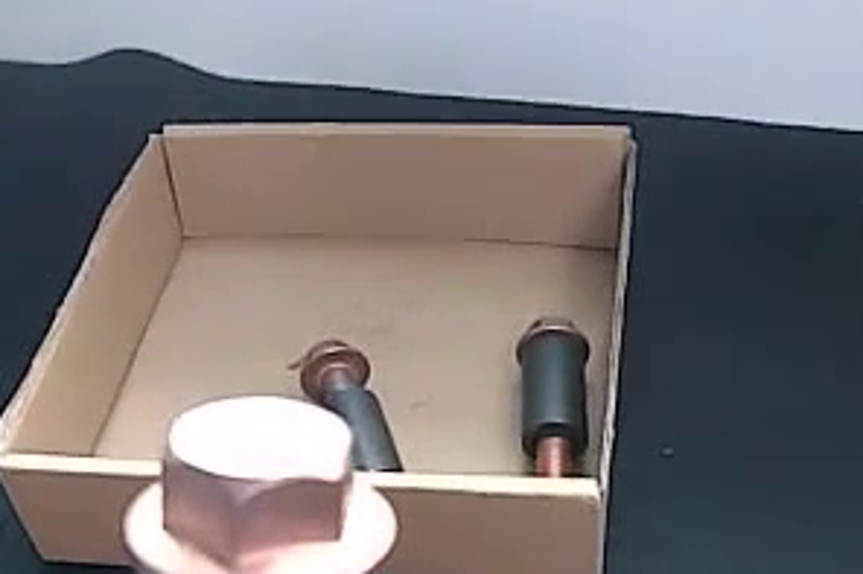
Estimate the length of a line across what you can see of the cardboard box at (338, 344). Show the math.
True size ≈ 16.9 cm
Edges: (54, 323), (615, 365)
Size in the image = √((615 - 54)² + (365 - 323)²) = 563 px
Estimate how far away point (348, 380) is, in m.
0.39
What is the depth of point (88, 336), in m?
0.40
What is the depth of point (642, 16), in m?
0.47
